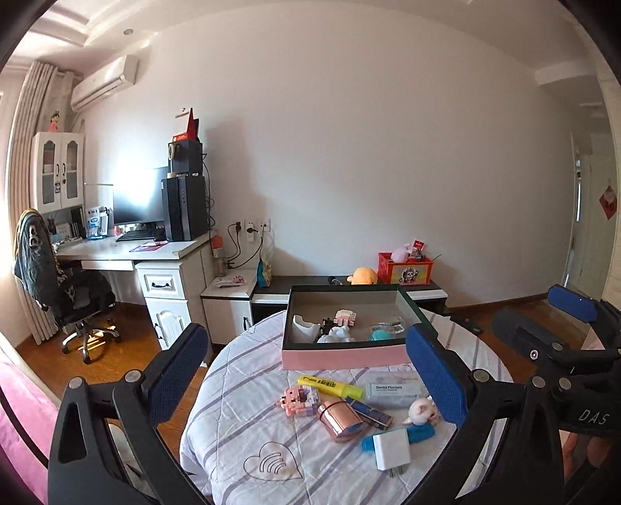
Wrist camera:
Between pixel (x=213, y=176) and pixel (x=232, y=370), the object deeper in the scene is pixel (x=213, y=176).
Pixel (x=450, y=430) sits 8.7 inches from the camera.
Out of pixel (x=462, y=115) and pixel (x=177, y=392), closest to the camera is pixel (x=177, y=392).
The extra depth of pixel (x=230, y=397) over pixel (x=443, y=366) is 9.4 inches.
